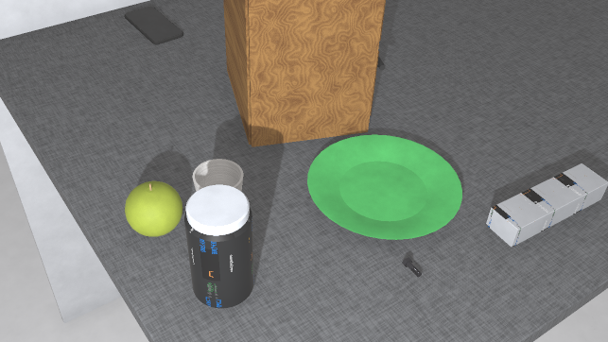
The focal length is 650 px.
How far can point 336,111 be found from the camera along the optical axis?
3.560ft

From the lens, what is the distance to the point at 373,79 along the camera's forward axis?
106.1cm

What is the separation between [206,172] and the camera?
3.024 ft

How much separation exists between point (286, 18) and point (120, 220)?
1.251ft

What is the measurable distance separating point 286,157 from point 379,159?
0.152 metres

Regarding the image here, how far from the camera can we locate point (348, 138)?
1088 mm

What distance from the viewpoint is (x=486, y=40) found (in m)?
1.388

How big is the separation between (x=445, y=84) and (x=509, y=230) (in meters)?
0.408

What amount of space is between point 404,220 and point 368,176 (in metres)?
0.109

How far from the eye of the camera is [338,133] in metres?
1.119

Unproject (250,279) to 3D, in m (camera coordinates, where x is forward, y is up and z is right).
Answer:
(0.835, -0.139, -0.069)

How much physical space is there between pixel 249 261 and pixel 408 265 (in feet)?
0.758

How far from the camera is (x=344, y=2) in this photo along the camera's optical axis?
3.135 ft

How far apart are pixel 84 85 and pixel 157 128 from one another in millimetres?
198

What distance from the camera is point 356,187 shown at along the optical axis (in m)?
1.020

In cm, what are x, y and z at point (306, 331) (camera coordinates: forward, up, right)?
(82.2, -20.2, 0.4)

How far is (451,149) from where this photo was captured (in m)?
1.106

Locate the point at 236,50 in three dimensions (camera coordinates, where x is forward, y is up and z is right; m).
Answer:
(1.083, 0.200, -0.111)
